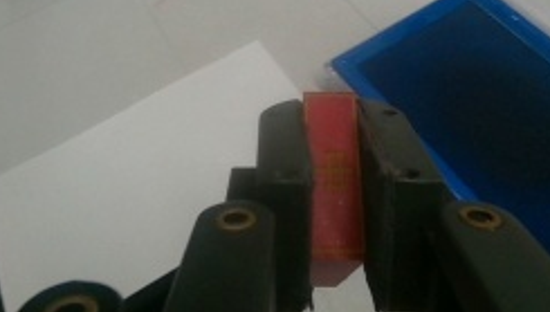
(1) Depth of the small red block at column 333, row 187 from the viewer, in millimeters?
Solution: 93 millimeters
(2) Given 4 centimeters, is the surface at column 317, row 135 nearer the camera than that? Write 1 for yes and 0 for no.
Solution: 0
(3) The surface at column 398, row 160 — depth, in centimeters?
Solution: 8.0 centimeters
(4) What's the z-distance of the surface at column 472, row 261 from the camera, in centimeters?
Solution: 6.3 centimeters
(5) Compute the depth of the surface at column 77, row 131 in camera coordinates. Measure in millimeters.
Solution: 236 millimeters
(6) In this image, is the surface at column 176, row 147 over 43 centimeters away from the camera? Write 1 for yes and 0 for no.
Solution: 0
